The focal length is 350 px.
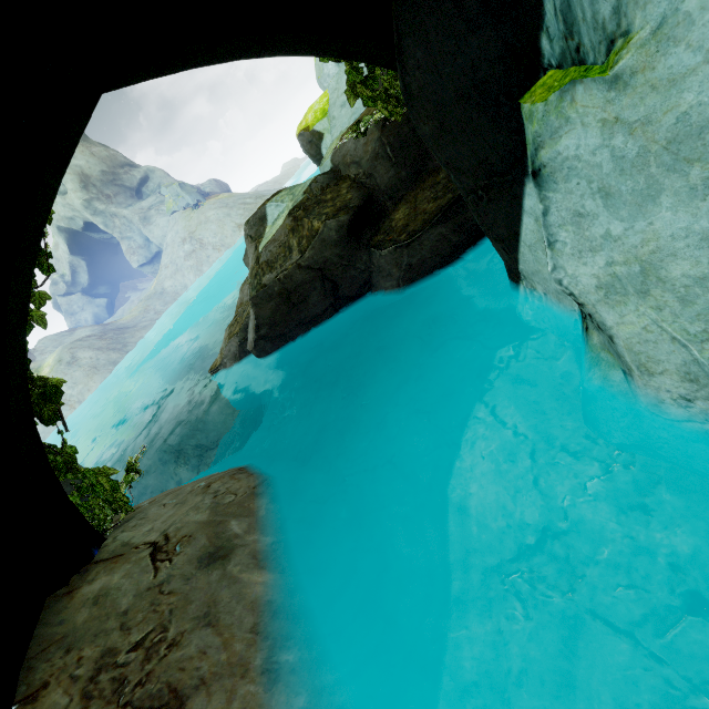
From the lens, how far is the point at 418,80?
263 cm

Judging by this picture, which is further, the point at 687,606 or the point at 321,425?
the point at 321,425

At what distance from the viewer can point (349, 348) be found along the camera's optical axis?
20.7 ft

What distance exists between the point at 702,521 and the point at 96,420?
36650mm

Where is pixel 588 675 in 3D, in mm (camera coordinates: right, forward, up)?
(1448, 2191, -1983)

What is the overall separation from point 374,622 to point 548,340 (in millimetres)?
3048

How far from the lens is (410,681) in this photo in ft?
7.89

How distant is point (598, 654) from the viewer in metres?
2.24

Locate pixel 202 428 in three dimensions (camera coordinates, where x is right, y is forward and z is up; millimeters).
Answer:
(-11400, 26531, -5514)

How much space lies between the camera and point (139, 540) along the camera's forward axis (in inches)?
151

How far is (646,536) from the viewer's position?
8.05 ft

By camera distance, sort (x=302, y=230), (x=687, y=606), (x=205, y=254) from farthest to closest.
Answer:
(x=205, y=254)
(x=302, y=230)
(x=687, y=606)

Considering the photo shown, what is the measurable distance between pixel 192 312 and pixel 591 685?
134 feet

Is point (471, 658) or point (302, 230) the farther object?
point (302, 230)

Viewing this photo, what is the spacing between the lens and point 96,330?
41344mm

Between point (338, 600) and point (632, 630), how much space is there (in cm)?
206

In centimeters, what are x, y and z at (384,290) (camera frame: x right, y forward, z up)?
(50, 576, 104)

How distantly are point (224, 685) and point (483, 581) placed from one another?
81.6 inches

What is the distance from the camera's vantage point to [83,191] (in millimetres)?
52000

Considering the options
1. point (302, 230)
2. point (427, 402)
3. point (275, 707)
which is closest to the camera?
point (275, 707)

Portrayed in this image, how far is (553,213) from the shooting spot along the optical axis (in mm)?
1977

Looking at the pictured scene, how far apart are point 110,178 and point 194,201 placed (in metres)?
15.5

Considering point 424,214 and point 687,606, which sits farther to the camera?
point 424,214
